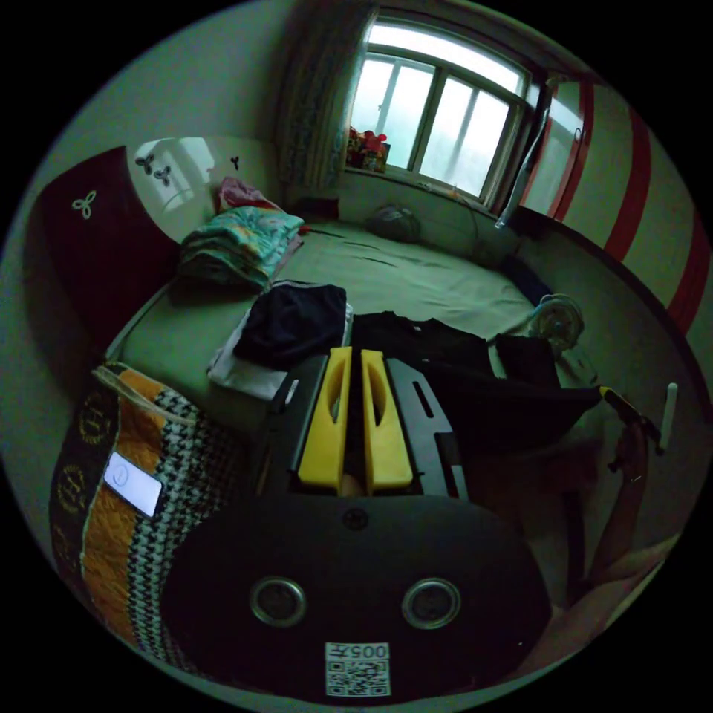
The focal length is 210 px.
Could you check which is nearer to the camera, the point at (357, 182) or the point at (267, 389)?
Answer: Should be the point at (267, 389).
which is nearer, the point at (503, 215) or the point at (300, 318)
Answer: The point at (300, 318) is closer to the camera.
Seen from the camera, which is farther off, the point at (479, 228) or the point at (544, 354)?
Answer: The point at (479, 228) sits farther back.
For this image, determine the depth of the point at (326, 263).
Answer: That's 1.22 metres.
